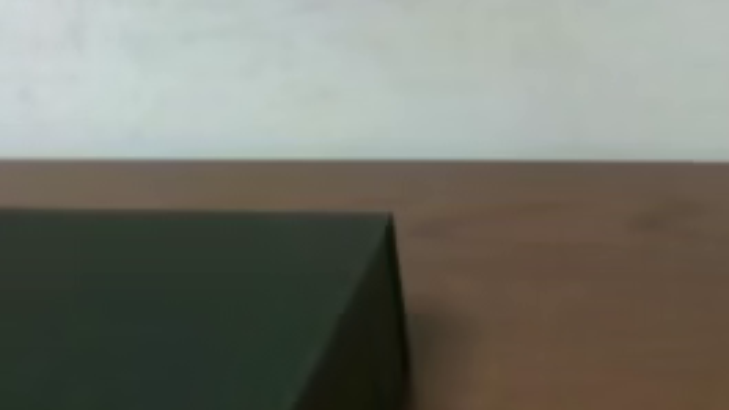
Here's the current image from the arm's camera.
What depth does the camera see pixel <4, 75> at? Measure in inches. 28.4 in
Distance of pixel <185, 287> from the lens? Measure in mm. 342 mm
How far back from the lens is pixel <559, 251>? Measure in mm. 493 mm
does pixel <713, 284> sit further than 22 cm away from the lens yes
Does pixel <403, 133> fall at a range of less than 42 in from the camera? yes
